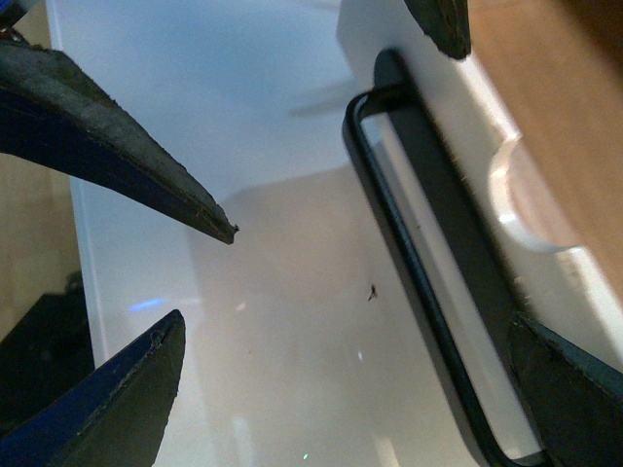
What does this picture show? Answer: A close-up of a glossy white panel with a long black handle, beside a white edge with a curved cutout and a brown wood-look surface, with dark gripper fingers reaching in from the sides.
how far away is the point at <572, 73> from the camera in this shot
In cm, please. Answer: The image puts the point at <572, 73> at a depth of 24.2 cm.
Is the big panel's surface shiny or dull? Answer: Shiny
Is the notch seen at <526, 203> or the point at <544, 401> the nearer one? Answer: Between the notch seen at <526, 203> and the point at <544, 401>, the one more in the foreground is the point at <544, 401>.
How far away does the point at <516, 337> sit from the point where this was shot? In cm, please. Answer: The z-distance from the camera to the point at <516, 337> is 9.7 cm.
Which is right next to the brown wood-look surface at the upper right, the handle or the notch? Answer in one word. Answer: Notch
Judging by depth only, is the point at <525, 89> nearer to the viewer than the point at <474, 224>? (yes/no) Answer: no
